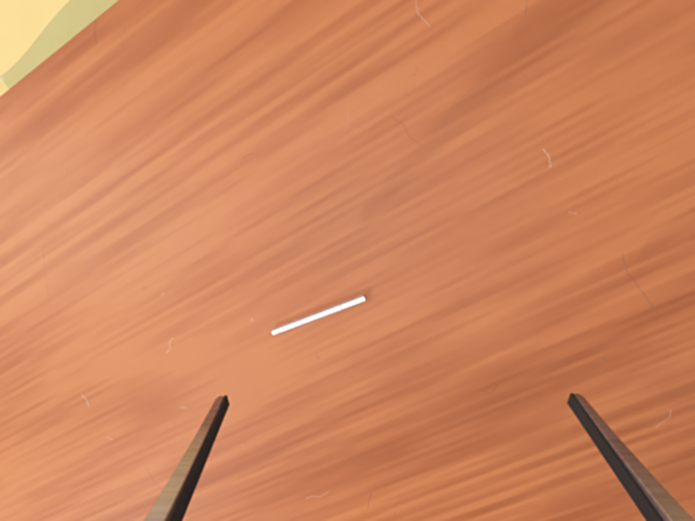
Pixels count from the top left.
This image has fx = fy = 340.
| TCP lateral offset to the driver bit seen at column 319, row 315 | Left 28 millimeters |
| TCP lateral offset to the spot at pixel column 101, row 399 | Left 136 millimeters |
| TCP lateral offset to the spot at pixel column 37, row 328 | Left 166 millimeters |
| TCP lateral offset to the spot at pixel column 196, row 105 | Left 78 millimeters |
